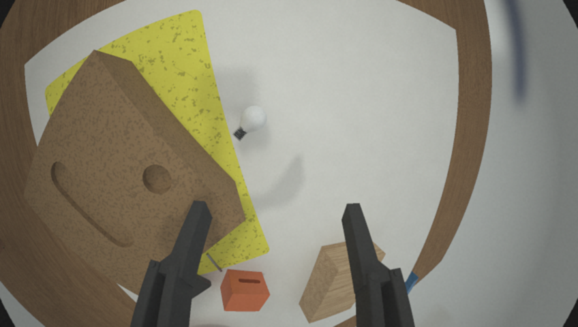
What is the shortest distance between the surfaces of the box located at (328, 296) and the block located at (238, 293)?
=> 10.5 centimetres
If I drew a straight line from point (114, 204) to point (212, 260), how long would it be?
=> 18.2 centimetres
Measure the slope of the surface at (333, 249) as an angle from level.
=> 90 deg
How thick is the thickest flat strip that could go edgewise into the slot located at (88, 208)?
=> 3.0 centimetres
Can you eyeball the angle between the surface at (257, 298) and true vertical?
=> 90 deg
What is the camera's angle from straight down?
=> 30 deg
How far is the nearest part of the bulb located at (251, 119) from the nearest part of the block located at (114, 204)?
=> 3.6 centimetres
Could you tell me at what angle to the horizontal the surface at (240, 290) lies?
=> 89 deg
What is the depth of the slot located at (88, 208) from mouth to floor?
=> 0.6 centimetres
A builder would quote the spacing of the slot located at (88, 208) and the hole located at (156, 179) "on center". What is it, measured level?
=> 8.1 centimetres
